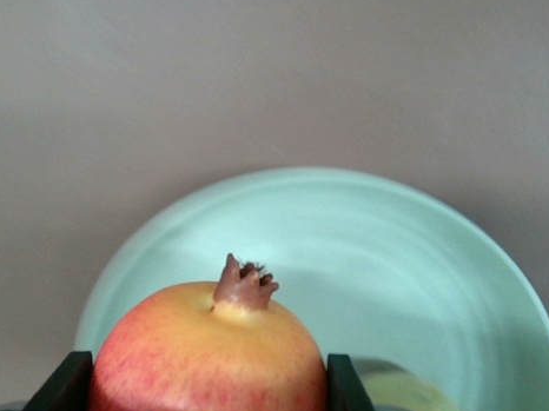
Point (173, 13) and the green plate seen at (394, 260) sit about 0.160 m from each other.
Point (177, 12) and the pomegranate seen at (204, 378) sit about 0.169 m from each other.
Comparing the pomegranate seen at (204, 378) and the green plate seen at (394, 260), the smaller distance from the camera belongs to the pomegranate.
